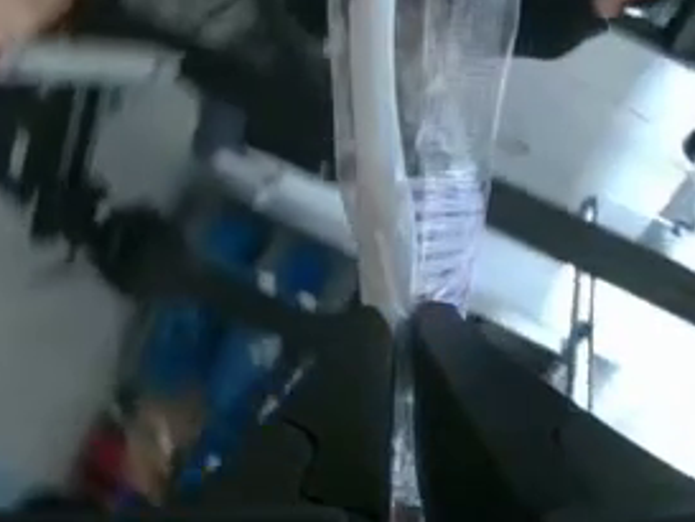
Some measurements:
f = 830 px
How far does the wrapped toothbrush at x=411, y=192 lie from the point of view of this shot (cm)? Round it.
The camera is separated from the wrapped toothbrush at x=411, y=192 by 12 centimeters.
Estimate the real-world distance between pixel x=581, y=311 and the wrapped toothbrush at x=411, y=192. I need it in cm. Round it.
A string stretched from pixel x=581, y=311 to the wrapped toothbrush at x=411, y=192 would measure 380 centimeters.
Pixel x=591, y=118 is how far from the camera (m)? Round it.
In camera coordinates, pixel x=591, y=118 has a depth of 4.63 meters.
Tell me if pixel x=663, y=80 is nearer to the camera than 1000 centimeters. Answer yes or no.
yes
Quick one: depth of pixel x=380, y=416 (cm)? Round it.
Relative to the camera, pixel x=380, y=416 sits at a depth of 7 centimeters.
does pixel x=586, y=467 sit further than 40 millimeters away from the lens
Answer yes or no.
yes
